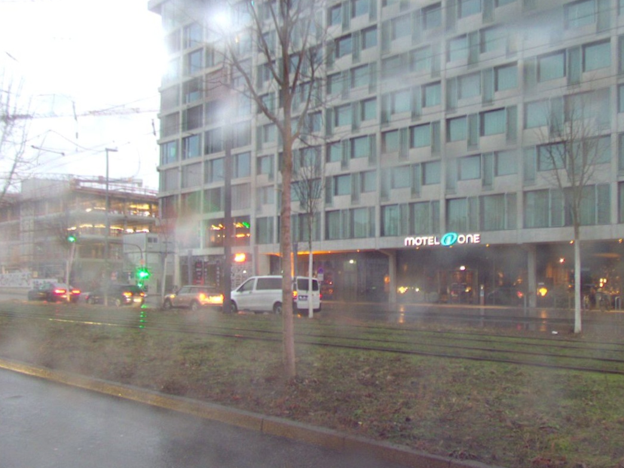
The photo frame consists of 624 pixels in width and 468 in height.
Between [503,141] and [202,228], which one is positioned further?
[202,228]

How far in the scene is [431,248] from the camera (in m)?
43.8

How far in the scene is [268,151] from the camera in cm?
5537

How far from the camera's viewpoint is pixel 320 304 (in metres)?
26.8

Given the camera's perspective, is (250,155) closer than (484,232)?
No

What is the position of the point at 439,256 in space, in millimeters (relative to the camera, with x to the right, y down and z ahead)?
(9648, 1670, 44643)

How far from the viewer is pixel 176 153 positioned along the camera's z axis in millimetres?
69211

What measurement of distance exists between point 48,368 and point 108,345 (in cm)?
377

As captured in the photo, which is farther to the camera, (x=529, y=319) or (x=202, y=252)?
(x=202, y=252)

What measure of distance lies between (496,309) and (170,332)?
1133 inches

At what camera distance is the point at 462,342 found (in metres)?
12.9

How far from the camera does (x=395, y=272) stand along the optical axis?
47.2 m

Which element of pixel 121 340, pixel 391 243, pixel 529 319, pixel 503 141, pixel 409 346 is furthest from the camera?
pixel 391 243

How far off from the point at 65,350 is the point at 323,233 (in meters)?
38.6

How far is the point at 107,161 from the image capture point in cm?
3407

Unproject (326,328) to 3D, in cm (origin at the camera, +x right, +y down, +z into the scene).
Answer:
(42, 263, 1700)

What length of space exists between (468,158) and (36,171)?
3187cm

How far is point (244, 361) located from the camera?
385 inches

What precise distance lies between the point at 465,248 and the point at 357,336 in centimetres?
3074

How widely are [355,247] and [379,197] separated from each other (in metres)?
4.41

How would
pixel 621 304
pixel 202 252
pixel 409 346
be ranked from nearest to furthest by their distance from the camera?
pixel 409 346, pixel 621 304, pixel 202 252

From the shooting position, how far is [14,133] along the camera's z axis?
14998 millimetres

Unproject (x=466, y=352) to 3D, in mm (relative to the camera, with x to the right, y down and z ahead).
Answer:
(2806, 2088, 10640)
